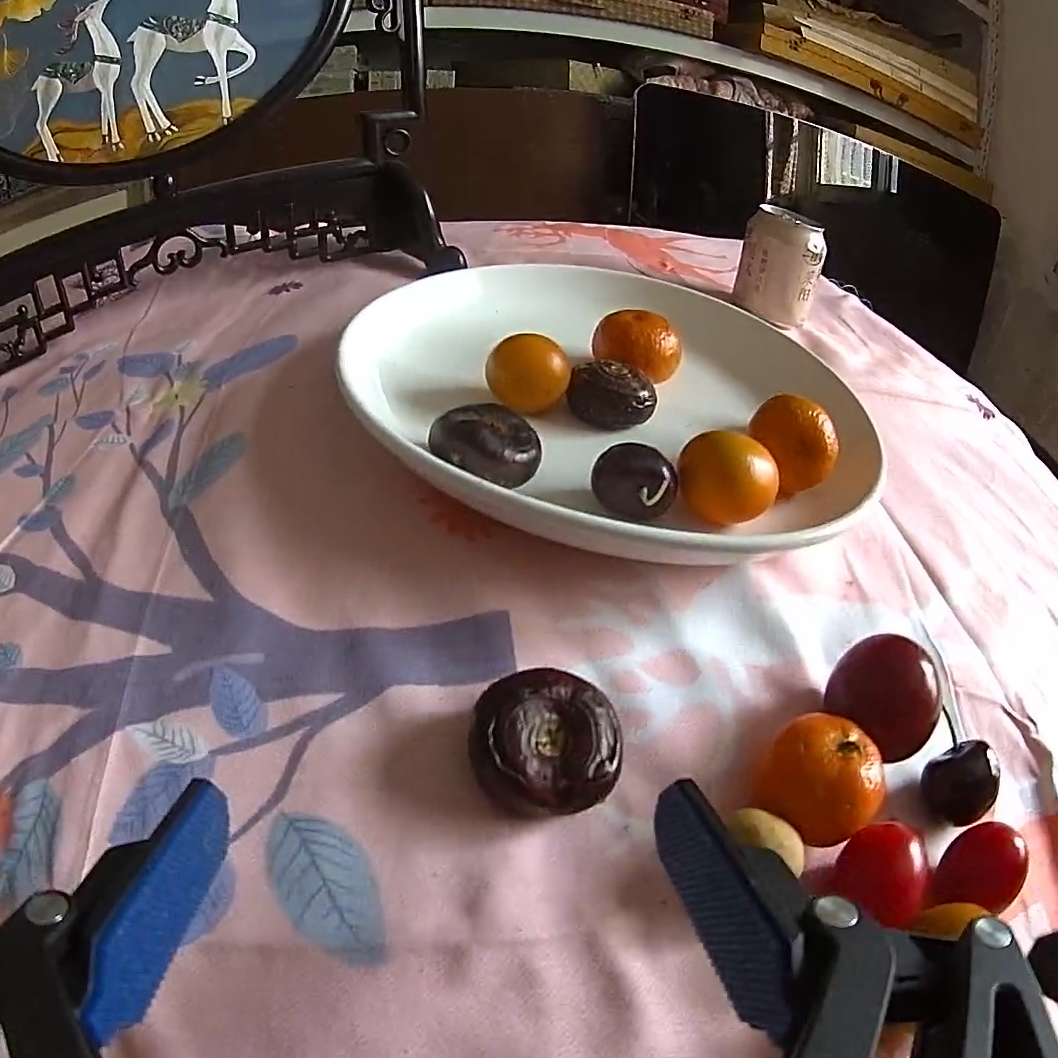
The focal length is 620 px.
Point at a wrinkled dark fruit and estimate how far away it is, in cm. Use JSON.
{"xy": [547, 734], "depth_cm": 15.1}
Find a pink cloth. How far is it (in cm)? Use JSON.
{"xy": [441, 1036], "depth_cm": 11.7}
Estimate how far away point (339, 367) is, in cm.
23.1
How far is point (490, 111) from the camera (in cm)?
80.3
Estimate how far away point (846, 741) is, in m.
0.13
